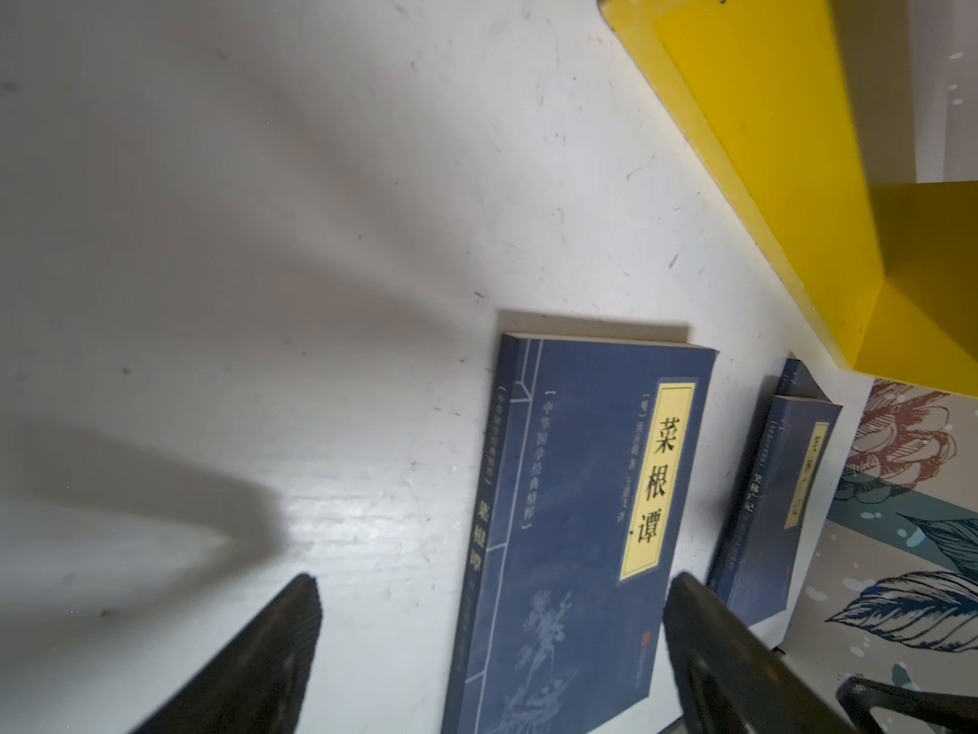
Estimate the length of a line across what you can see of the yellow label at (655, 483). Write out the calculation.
True span ≈ 9.1 cm
Endpoints: (637, 574), (677, 383)
Apparent span = √((677 - 637)² + (574 - 383)²) = 195 px
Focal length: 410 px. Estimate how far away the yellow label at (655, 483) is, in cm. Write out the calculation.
Distance = focal length · true span / apparent span = 410 · 9.1 / 195 = 19.1 cm
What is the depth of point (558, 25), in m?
0.12
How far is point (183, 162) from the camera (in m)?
0.07
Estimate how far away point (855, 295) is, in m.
0.38
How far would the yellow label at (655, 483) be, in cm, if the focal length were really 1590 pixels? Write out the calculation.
Distance = focal length · true span / apparent span = 1590 · 9.1 / 195 = 74.2 cm
